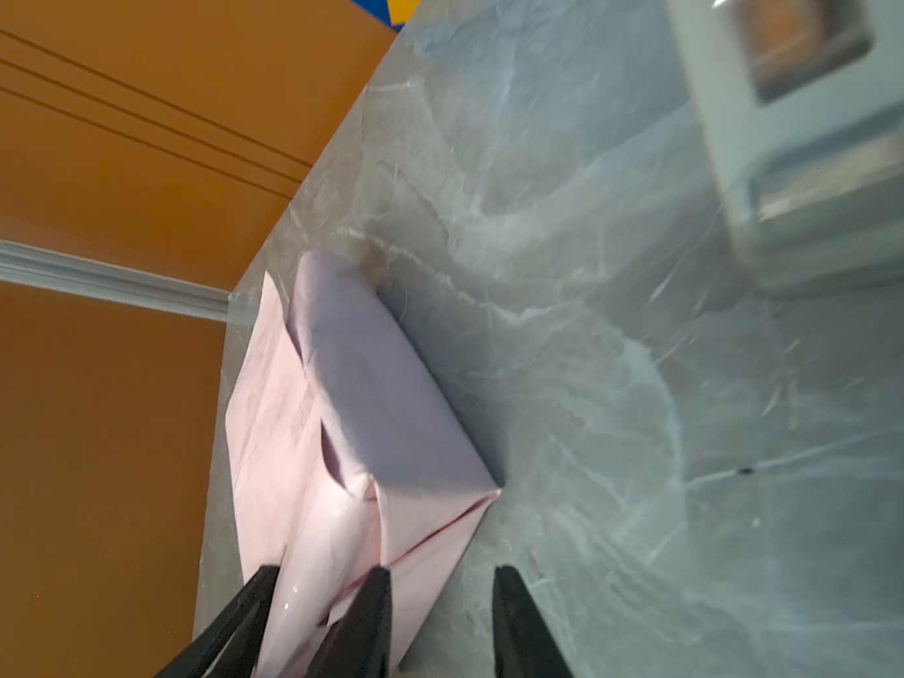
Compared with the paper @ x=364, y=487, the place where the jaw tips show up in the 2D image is lower.
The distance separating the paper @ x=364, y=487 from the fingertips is 67 millimeters.
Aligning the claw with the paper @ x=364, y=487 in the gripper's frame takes 25 millimeters left and 27 millimeters down.
